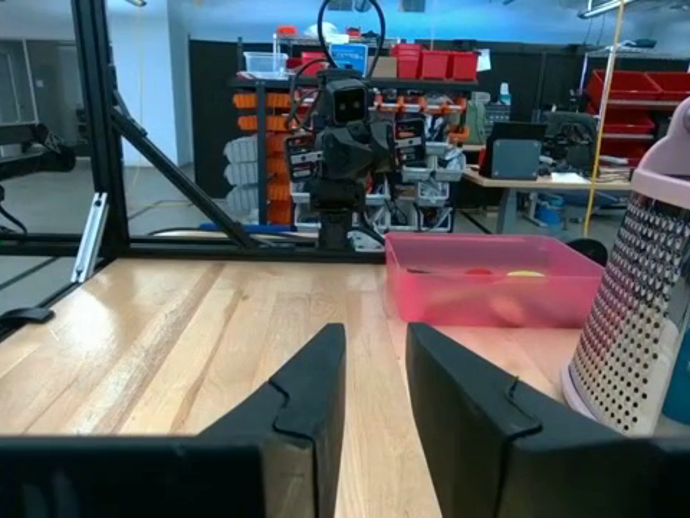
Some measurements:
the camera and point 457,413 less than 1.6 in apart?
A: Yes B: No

B

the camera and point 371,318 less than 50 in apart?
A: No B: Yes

B

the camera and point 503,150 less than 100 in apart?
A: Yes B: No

A

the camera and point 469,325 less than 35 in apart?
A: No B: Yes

B

